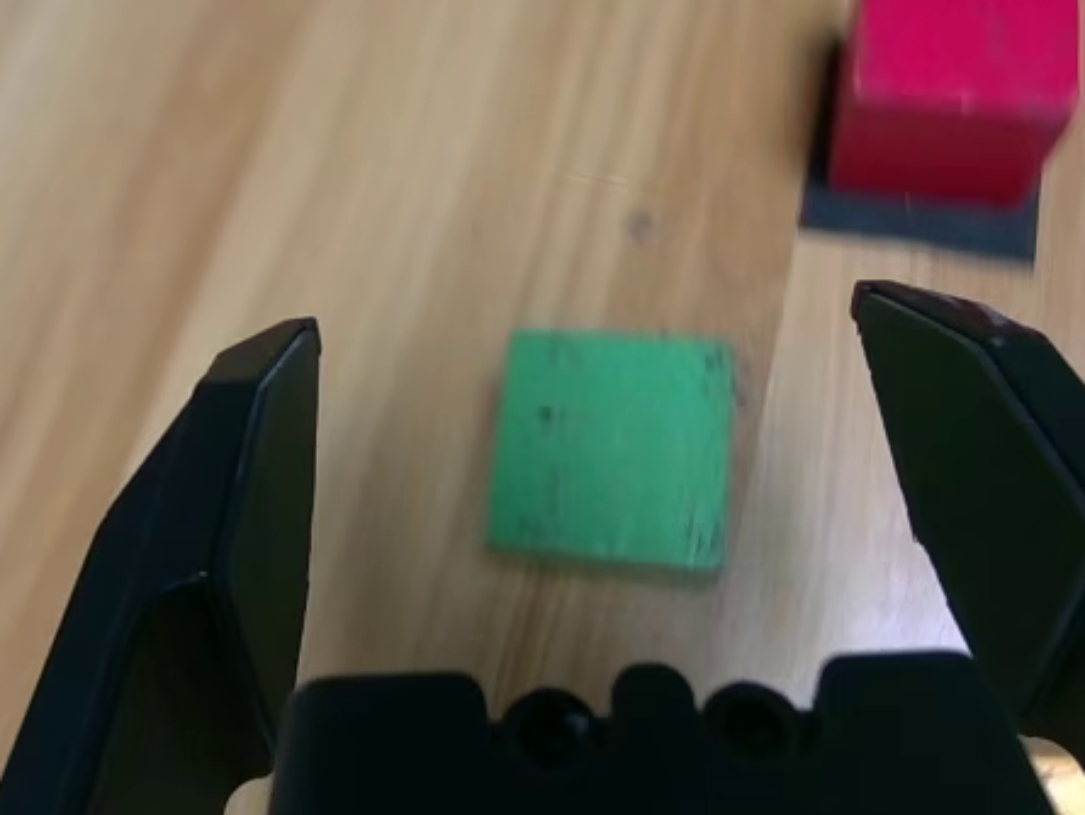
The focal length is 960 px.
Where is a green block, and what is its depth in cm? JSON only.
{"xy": [619, 448], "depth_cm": 17.0}
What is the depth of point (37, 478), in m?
0.229
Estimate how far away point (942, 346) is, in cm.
10.1
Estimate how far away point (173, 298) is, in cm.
24.1
